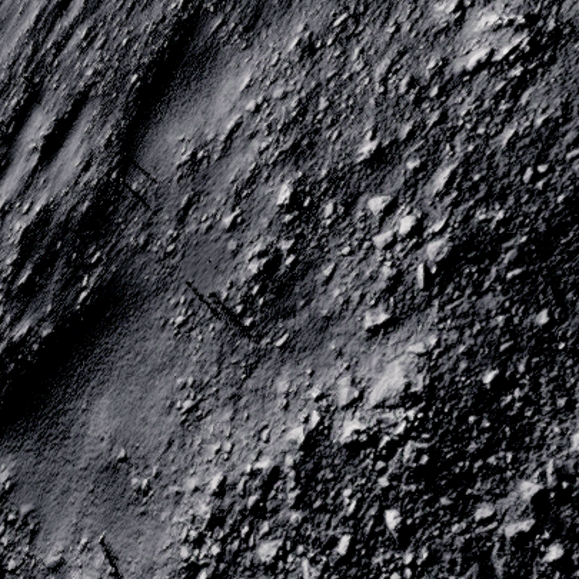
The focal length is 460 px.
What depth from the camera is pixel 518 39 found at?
1.39 metres

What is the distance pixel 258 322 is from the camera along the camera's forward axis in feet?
5.20

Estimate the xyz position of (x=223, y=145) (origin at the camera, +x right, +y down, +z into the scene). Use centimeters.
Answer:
(-29, -62, 215)

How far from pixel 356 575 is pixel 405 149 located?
1.23 m

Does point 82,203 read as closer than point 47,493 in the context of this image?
No

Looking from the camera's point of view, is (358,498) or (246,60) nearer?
(358,498)

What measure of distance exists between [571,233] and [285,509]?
3.34 ft

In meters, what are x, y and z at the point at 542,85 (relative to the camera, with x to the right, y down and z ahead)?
(0.68, -0.53, 1.28)

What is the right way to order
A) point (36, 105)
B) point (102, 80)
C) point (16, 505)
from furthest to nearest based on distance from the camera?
point (36, 105)
point (102, 80)
point (16, 505)

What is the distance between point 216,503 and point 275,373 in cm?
45

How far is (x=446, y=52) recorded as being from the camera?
154 cm

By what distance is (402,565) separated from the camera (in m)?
0.98

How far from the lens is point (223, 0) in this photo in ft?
8.82

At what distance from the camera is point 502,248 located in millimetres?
1159

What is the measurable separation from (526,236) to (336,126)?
851 mm

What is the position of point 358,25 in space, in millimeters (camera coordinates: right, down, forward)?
(266, -985, 1880)

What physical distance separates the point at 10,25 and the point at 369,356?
6533 millimetres

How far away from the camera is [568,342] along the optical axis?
3.21 ft

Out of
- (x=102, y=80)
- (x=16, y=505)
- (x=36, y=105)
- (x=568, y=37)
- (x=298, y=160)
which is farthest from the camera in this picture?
(x=36, y=105)

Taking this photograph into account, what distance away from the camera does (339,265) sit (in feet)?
4.80

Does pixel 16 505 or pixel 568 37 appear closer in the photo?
pixel 568 37

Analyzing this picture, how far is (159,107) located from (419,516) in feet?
8.11

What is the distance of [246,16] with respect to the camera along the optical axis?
8.07ft
